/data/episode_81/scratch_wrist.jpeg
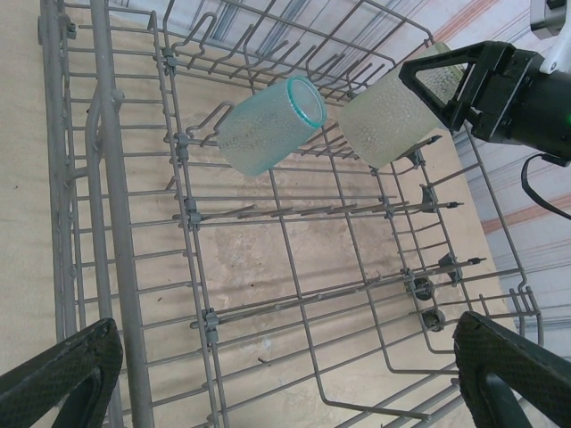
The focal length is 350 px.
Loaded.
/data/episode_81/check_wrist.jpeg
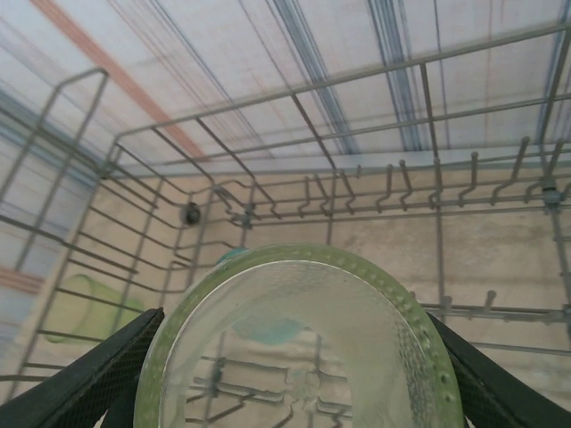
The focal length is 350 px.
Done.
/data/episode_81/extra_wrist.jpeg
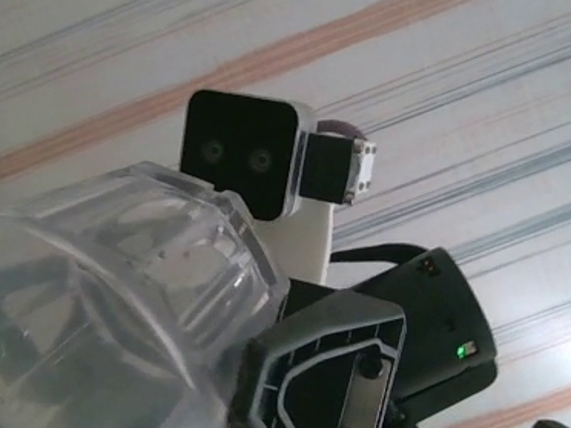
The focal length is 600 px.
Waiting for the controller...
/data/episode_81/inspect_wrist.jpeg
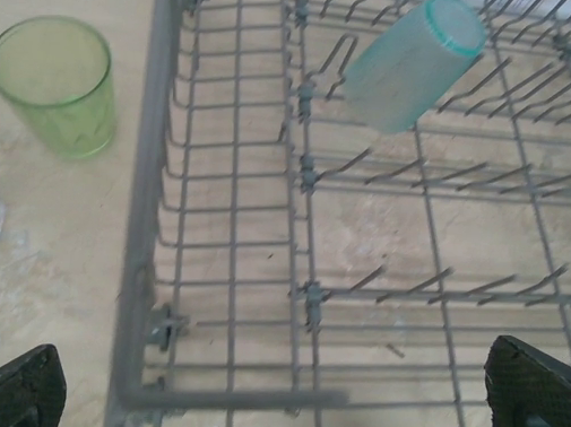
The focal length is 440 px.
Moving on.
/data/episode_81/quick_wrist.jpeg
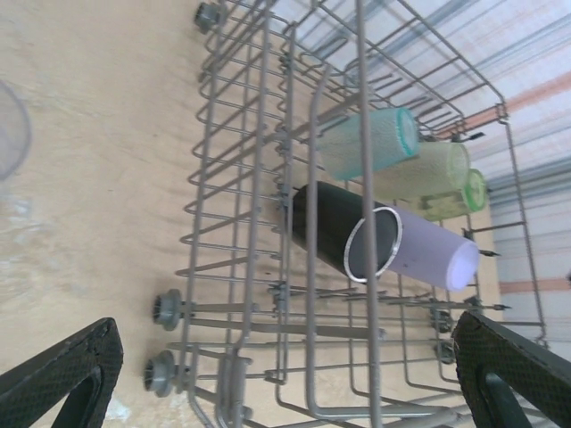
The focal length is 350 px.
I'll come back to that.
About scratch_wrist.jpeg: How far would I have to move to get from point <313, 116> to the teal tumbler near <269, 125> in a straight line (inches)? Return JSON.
{"result_in": 1.7}
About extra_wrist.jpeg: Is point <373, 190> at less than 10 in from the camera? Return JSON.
{"result": false}
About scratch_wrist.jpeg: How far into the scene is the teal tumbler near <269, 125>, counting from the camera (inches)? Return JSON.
{"result_in": 13.0}
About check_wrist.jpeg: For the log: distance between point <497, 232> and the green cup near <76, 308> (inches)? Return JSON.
{"result_in": 18.9}
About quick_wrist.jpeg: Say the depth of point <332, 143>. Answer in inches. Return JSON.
{"result_in": 15.9}
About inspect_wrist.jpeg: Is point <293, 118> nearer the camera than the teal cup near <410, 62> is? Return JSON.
{"result": false}
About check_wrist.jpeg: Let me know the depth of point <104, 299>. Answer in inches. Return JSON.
{"result_in": 17.3}
